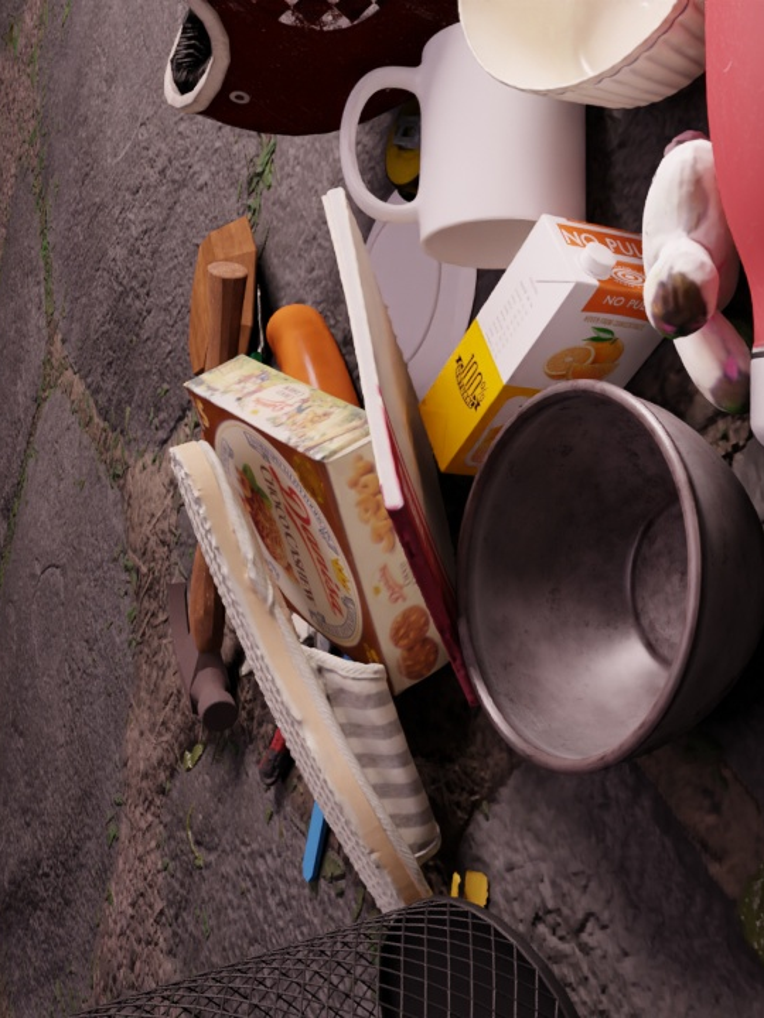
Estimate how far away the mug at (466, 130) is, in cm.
58.6
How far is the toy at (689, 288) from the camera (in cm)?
47.6
